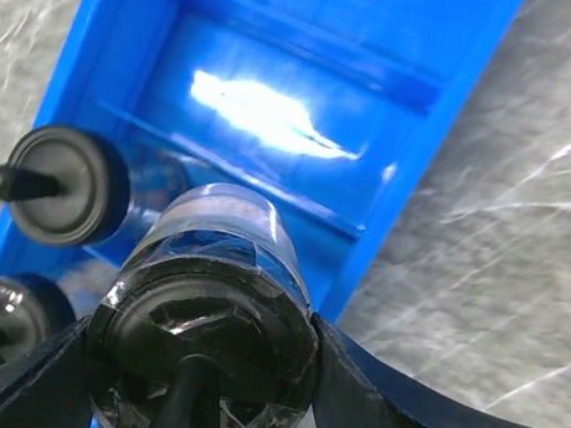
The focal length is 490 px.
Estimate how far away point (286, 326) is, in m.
0.117
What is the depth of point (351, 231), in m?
0.262
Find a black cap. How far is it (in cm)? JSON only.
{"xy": [85, 210], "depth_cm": 23.7}
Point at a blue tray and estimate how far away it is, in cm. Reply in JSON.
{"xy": [314, 88], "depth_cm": 30.8}
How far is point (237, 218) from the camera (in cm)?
15.7
